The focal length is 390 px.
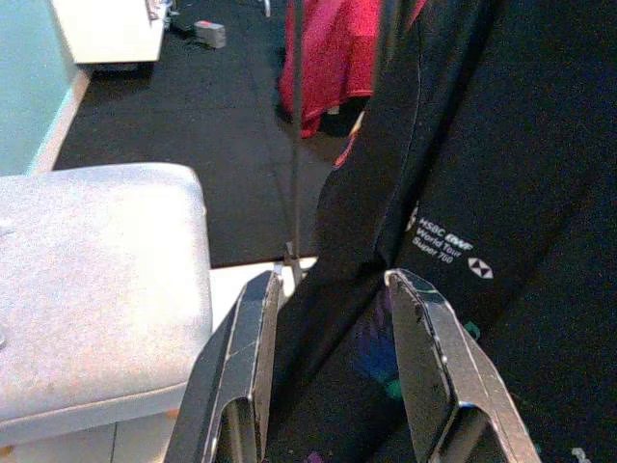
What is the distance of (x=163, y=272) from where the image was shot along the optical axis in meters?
0.668

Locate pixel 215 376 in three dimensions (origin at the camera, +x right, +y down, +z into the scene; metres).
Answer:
(-0.017, 0.027, 0.071)

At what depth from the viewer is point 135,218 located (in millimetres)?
755

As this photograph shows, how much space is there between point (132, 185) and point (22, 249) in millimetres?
236

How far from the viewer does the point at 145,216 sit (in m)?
0.760

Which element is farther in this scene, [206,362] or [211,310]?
[211,310]

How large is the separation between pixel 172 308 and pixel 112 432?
15.57 inches

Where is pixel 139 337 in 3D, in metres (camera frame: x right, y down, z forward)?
(-0.253, 0.162, 0.582)

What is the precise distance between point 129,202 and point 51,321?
0.285 metres

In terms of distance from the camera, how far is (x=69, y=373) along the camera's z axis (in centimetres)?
54.0

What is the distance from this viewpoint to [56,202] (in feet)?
2.489

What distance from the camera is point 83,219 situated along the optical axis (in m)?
0.734

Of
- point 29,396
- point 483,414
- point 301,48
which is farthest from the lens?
point 301,48

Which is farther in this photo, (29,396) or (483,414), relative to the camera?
(29,396)

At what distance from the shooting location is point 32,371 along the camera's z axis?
0.528 m

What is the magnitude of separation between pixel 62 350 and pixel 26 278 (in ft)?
0.514

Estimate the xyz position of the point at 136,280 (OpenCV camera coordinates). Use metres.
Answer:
(-0.287, 0.086, 0.649)

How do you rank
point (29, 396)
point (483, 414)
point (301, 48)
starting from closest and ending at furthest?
point (483, 414), point (29, 396), point (301, 48)

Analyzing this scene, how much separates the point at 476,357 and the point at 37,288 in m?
0.709

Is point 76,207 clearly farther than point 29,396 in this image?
Yes

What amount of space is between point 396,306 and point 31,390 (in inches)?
23.93

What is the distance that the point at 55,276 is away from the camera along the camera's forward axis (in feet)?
2.073

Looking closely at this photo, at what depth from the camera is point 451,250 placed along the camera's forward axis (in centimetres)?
24.8
